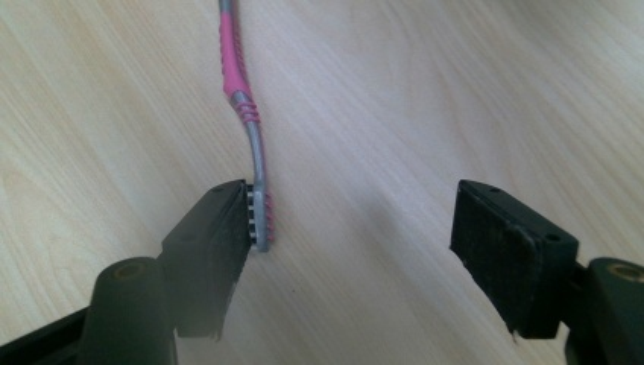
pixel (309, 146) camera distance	154 millimeters
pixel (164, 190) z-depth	151 millimeters
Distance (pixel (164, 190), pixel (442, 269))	132 millimeters
